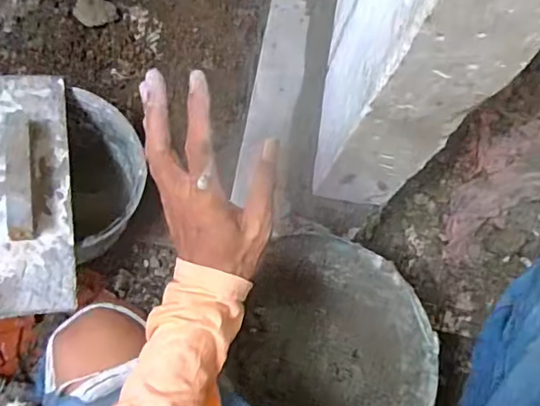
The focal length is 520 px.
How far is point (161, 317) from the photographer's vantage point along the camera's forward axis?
43.9cm

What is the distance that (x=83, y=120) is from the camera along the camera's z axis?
0.729m

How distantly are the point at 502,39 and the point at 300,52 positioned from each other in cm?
45.7

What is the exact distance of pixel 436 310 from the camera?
0.817 m

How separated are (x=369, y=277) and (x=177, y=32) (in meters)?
0.568

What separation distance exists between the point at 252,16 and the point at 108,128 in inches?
14.17

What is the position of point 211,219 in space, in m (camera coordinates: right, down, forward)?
(-0.048, 0.014, 0.403)

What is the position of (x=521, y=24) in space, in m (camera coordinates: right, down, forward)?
(0.172, -0.124, 0.397)

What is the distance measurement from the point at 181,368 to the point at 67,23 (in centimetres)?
71.0

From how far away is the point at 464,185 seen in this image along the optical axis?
84.5 cm

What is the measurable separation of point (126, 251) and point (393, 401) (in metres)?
0.429

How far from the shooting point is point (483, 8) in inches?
15.21

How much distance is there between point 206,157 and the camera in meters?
0.386

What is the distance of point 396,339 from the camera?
67.6cm

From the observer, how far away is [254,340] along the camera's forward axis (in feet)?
2.484

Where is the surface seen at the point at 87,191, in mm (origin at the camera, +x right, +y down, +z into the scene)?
(-275, -16, 752)

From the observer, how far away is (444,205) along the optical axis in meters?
0.862
